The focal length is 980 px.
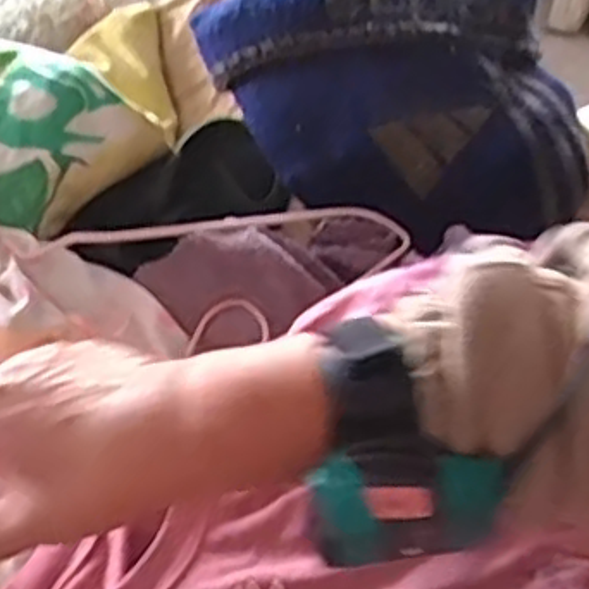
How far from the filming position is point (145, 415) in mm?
363

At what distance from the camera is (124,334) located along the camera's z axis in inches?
22.86

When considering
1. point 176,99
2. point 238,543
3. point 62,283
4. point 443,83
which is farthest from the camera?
point 176,99

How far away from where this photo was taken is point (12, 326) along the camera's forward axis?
554 millimetres

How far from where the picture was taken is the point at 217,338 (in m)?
0.598

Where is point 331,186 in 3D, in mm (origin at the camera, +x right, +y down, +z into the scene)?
(23, -68, 636)

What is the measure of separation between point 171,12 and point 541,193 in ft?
0.971

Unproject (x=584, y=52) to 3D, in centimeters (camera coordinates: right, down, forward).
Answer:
(63.0, -52.3, 220.6)

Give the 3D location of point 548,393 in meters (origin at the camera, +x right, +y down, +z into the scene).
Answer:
(0.095, 0.037, 0.367)

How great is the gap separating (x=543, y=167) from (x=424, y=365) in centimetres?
30.1

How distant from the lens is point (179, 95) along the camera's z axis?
2.375 feet

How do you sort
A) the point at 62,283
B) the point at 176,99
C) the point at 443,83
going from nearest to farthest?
the point at 62,283, the point at 443,83, the point at 176,99

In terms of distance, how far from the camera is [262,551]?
0.502 m

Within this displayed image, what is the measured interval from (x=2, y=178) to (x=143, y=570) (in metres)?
0.267

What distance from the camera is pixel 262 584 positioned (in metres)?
0.479

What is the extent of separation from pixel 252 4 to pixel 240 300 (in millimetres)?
203

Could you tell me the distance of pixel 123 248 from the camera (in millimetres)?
603

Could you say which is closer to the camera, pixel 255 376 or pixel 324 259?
pixel 255 376

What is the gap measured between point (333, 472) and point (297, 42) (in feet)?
1.209

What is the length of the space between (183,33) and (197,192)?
122 millimetres

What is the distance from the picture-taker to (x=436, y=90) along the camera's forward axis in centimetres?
65.0

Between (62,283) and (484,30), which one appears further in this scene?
(484,30)

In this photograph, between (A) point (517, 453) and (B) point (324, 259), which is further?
(B) point (324, 259)
